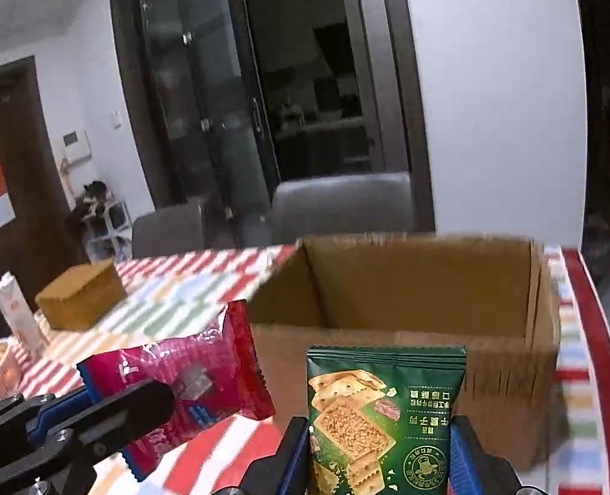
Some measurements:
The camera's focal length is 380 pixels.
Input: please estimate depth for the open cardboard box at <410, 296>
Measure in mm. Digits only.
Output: 360
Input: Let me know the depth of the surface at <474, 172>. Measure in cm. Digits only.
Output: 127.1
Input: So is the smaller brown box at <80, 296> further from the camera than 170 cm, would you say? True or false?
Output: false
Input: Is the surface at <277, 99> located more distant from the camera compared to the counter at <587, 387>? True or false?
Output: true
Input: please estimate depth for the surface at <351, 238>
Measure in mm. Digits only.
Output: 364
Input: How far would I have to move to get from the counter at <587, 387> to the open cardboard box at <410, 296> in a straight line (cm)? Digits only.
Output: 21.2
